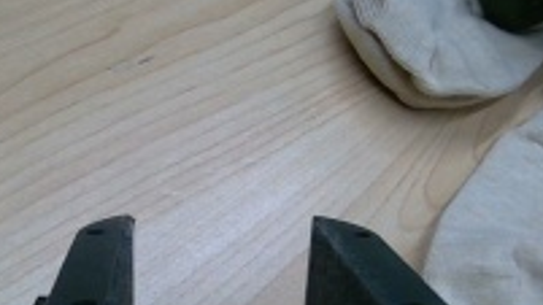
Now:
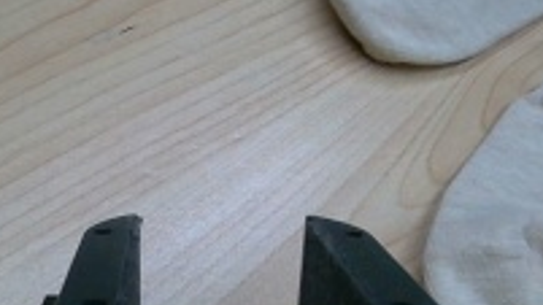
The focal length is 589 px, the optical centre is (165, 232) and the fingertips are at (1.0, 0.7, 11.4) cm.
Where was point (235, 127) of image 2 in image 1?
[248, 152]
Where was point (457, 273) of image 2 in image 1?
[453, 290]
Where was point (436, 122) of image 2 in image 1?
[431, 153]
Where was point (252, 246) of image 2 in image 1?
[265, 263]
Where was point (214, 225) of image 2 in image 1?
[230, 242]
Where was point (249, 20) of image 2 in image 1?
[260, 53]
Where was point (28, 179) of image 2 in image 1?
[56, 196]
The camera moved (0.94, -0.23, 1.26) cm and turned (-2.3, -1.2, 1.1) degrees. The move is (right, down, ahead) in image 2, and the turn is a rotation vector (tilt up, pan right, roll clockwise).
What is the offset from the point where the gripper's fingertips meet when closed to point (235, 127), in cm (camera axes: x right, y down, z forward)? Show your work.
Same point in image 1: (248, 152)
Lens distortion: small
With the camera's turn undone = (248, 152) rotated by (2.3, 1.2, -1.1) degrees = (259, 126)
Disparity in x = 259 - 235 = 24 px
Pixels from centre = 259 - 165 = 94 px
Depth = (focal length * move right - pixels from centre * move ahead) / disparity = (589 * 0.94 - 94 * 1.26) / 24 = (553.66 - 118.44) / 24 = 435.22 / 24 = 18.1 cm
Right of the camera = (x - centre x) * depth / focal length = (235 - 165) * 18.1 / 589 = 2.2 cm
Down from the camera = (y - centre y) * depth / focal length = (127 - 232) * 18.1 / 589 = -3.2 cm
From the fingertips = (right, down, depth) - fingertips = (2.2, -3.2, 18.1) - (1.0, 0.7, 11.4) = (1.2, -3.9, 6.7) cm
Between the fingers? no
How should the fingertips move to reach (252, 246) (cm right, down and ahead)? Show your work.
Same point in image 1: (265, 263)
Lens distortion: small
With the camera's turn undone = (265, 263) rotated by (2.3, 1.2, -1.1) degrees = (278, 237)
Disparity in x = 278 - 252 = 26 px
Pixels from centre = 278 - 165 = 113 px
Depth = (focal length * move right - pixels from centre * move ahead) / disparity = (589 * 0.94 - 113 * 1.26) / 26 = (553.66 - 142.38) / 26 = 411.28 / 26 = 15.8 cm
Right of the camera = (x - centre x) * depth / focal length = (252 - 165) * 15.8 / 589 = 2.3 cm
Down from the camera = (y - centre y) * depth / focal length = (246 - 232) * 15.8 / 589 = 0.4 cm
From the fingertips = (right, down, depth) - fingertips = (2.3, 0.4, 15.8) - (1.0, 0.7, 11.4) = (1.3, -0.3, 4.4) cm
Between the fingers? no
